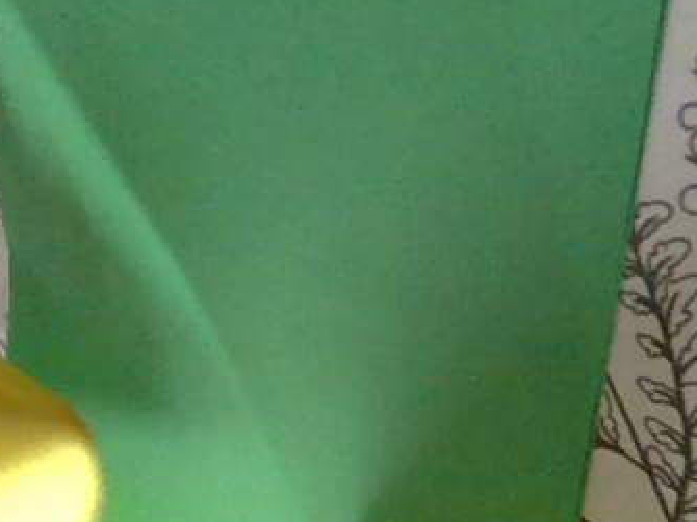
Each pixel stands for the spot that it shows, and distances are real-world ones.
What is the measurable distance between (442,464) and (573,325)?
2.2 centimetres

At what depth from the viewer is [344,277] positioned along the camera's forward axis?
8.2cm

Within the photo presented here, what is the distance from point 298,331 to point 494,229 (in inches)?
1.15

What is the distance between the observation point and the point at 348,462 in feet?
0.293

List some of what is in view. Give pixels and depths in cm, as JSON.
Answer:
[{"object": "paper", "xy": [352, 90], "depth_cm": 7.5}]

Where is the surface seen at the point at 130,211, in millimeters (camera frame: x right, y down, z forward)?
(-28, -6, 104)

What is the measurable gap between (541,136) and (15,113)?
83 mm

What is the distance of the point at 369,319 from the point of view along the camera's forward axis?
0.267 feet

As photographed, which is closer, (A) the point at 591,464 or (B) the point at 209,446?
(A) the point at 591,464

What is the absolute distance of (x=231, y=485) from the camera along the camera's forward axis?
10.7 centimetres

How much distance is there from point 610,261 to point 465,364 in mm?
18

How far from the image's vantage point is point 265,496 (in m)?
0.102

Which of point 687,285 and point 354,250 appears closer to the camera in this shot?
point 687,285

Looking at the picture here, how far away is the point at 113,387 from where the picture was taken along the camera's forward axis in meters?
0.120

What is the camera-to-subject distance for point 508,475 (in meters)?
0.075

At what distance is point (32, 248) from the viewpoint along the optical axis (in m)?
0.125

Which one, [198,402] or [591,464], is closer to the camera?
[591,464]

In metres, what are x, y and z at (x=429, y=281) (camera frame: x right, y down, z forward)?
(0.007, 0.002, 0.075)
